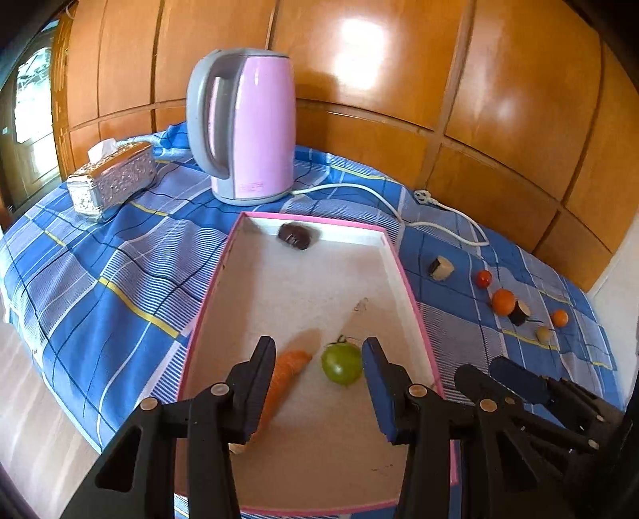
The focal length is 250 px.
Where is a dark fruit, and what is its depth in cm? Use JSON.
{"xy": [298, 236], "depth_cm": 27.9}
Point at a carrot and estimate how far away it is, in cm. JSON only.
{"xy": [282, 381], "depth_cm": 15.8}
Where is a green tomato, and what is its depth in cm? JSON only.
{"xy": [342, 363], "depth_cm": 16.7}
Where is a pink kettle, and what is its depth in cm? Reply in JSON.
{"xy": [256, 128], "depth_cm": 27.8}
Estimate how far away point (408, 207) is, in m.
0.433
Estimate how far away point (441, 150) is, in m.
0.414
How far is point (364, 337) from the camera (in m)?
0.219
